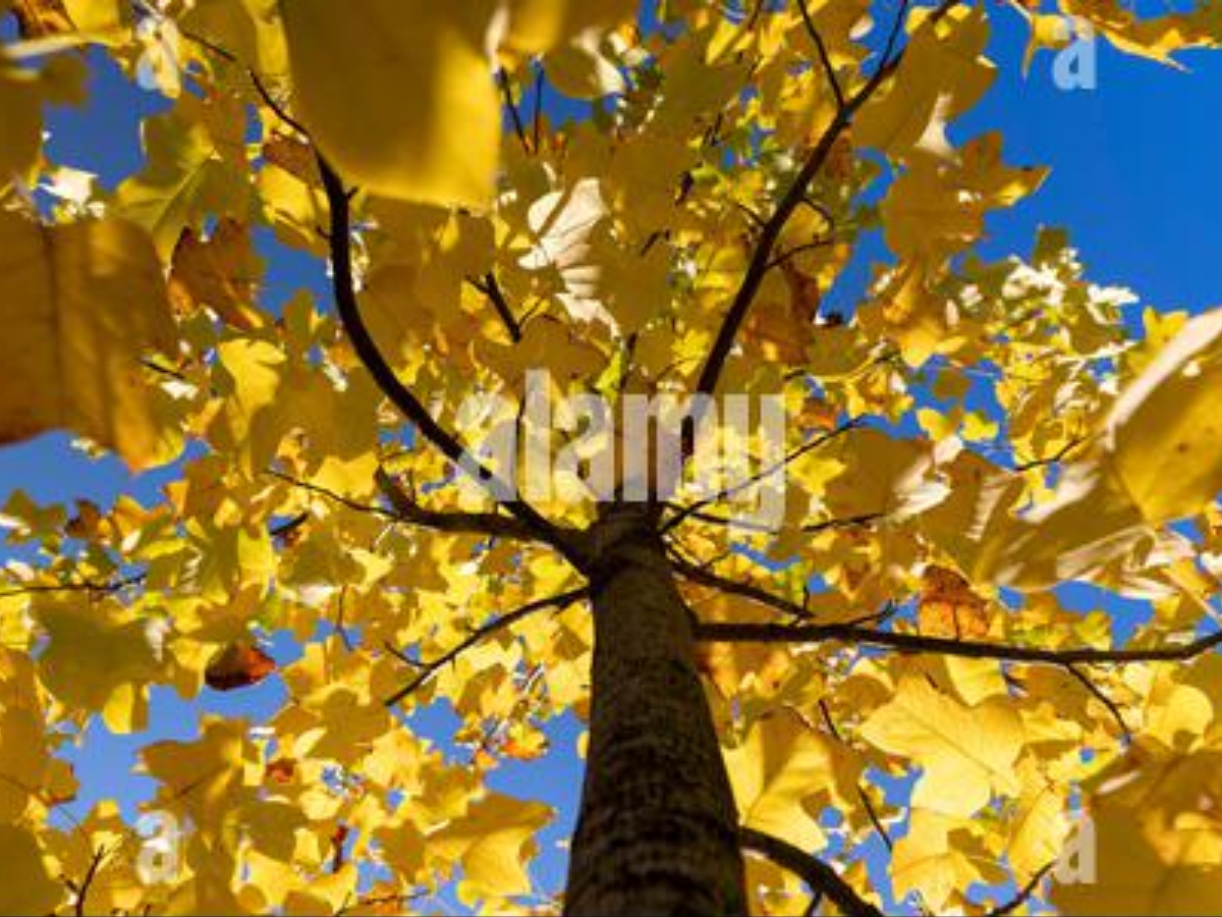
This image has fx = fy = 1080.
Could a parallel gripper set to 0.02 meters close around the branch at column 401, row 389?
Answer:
No
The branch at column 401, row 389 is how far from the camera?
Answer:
1.83 meters
